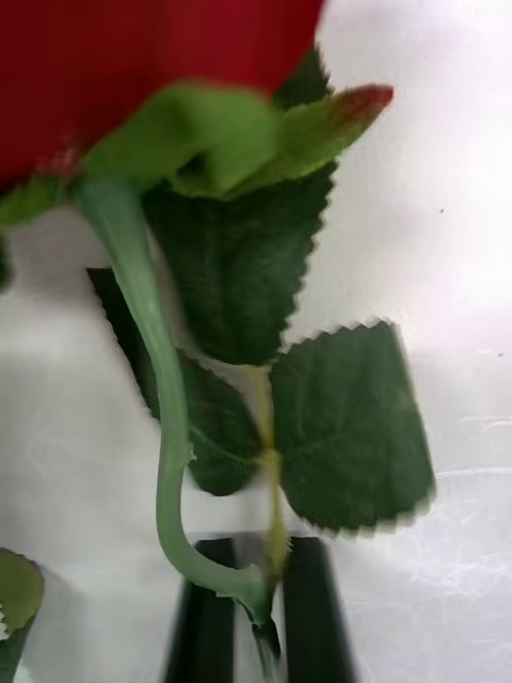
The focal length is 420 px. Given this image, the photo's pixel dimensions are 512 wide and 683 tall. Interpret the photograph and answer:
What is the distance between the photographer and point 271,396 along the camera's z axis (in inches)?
3.68

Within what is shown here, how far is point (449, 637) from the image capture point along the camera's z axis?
0.10m

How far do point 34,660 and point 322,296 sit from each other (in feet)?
0.40

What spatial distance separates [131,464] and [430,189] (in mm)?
91

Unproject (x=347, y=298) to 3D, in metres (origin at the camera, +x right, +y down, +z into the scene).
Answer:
(0.021, -0.010, 0.093)

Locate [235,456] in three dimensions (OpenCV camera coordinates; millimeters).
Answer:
(-3, 26, 95)

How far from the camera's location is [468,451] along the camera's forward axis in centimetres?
9.5

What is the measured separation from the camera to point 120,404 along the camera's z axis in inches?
3.86

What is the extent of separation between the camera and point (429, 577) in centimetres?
10.1

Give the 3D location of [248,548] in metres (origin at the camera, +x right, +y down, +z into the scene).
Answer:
(-0.001, 0.049, 0.100)

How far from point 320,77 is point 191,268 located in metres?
0.05

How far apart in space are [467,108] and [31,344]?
0.11 m

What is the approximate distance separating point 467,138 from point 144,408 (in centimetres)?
9.1

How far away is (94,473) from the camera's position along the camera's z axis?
0.10 meters

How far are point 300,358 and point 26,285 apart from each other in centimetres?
6.5

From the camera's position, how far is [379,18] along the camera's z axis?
0.267 ft

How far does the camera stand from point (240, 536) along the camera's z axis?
0.328 feet

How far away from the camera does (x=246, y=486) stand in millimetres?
98
